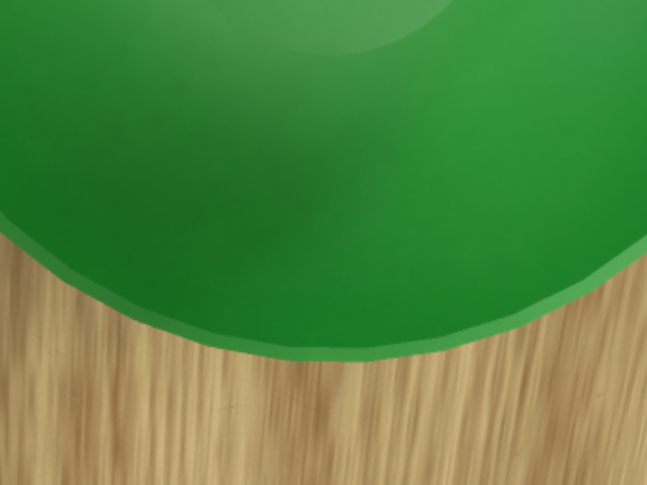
[INFO] the bowl at (337,31) camera depth: 25.9 centimetres
[INFO] the bowl at (337,31) ↔ point (447,276) distance: 6.2 centimetres
[INFO] distance from camera to point (454,389): 29.1 centimetres
[INFO] point (348,383) distance from lens: 29.0 centimetres
